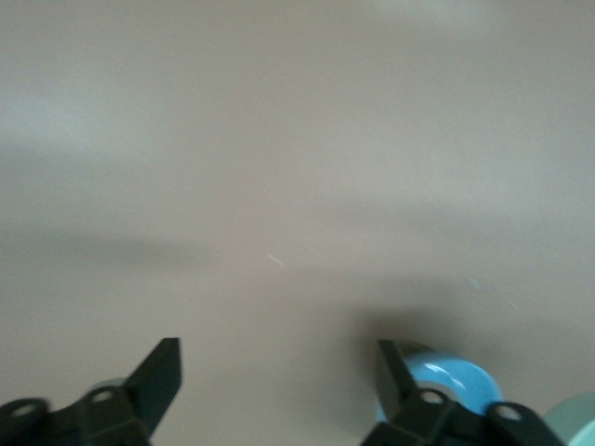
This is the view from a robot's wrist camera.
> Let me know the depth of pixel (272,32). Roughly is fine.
It's about 0.35 m away.
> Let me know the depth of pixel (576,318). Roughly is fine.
It's about 0.44 m away.
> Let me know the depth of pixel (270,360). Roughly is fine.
It's about 0.40 m away.
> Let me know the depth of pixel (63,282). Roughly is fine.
It's about 0.36 m away.
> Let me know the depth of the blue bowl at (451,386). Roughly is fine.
It's about 0.40 m away.
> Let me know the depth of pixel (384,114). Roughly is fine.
It's about 0.37 m away.
